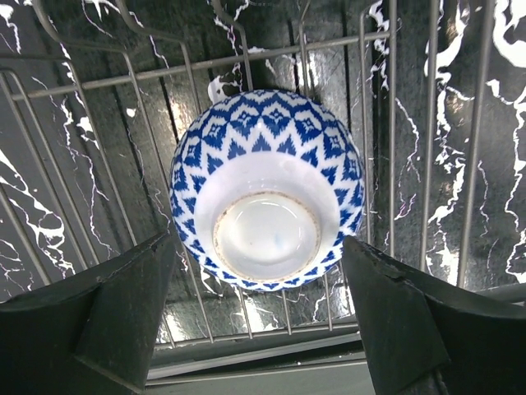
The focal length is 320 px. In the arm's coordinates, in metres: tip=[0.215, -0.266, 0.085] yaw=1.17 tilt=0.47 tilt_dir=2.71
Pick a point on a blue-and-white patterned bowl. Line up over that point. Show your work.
Blue-and-white patterned bowl: pixel (267, 193)
Where the gripper would land: (260, 242)
Error right in the image ≈ 0.003 m
Error up in the image ≈ 0.025 m
Image right, in the arm's axes = (cos(yaw), sin(yaw)) = (cos(1.17), sin(1.17)) = (0.390, 0.921)
Image up, in the arm's axes = (-sin(yaw), cos(yaw)) = (-0.921, 0.390)
Move = error right * image right + error up * image up = 0.003 * (0.390, 0.921) + 0.025 * (-0.921, 0.390) = (-0.022, 0.013) m
Target = tip + move = (0.215, -0.266) + (-0.022, 0.013) = (0.193, -0.253) m
Length of the move = sqrt((-0.022)^2 + 0.013^2) = 0.026 m
Lined up to begin with (within 0.02 m)? 0.026 >= 0.02, so no
